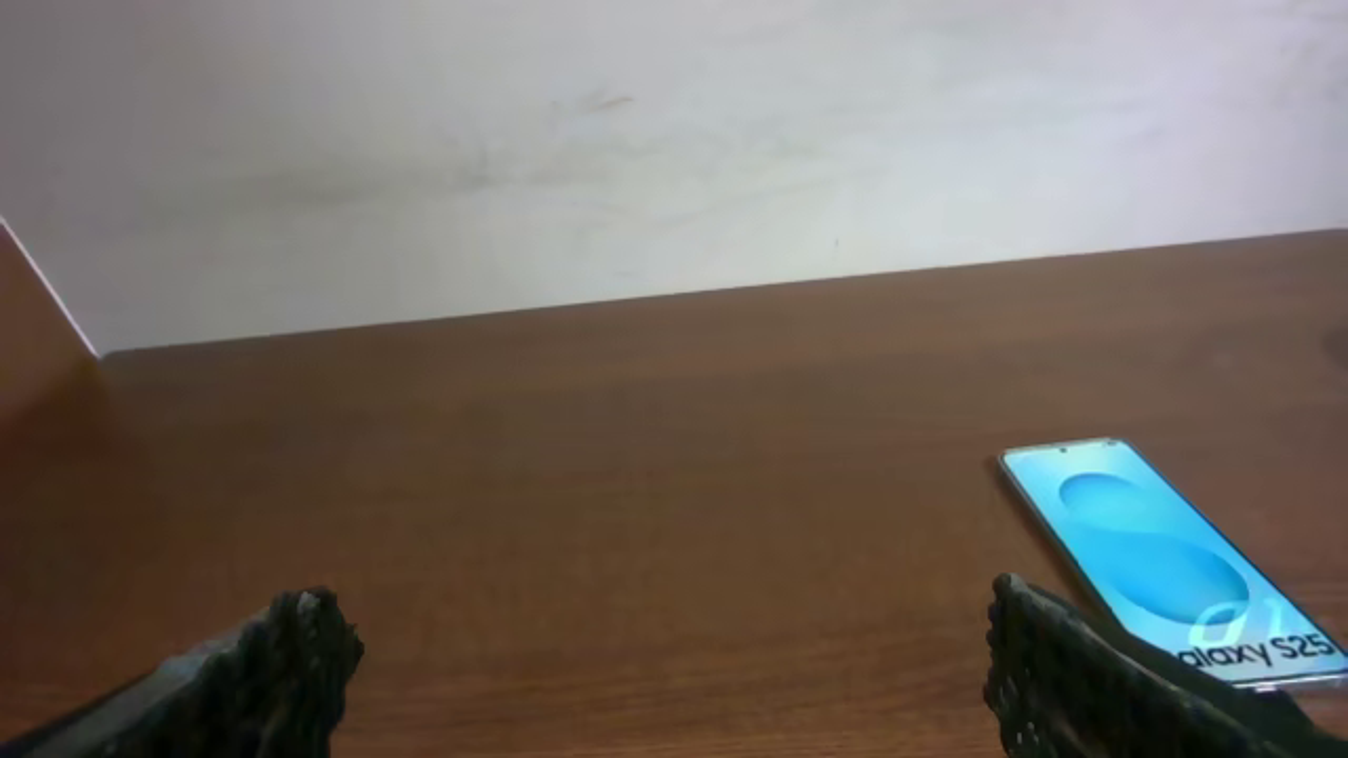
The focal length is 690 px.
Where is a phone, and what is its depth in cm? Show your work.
Location: (1186, 592)
Edge pixels: (1033, 446), (1281, 684)
Apparent size = √((1281 − 1033)² + (684 − 446)²) = 344 px
True size ≈ 14.7 cm
Distance from the camera = focal length × true size / apparent size = 690 × 14.7 / 344 = 29.5 cm
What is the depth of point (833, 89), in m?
0.54
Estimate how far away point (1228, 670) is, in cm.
24.8
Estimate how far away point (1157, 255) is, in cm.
59.1
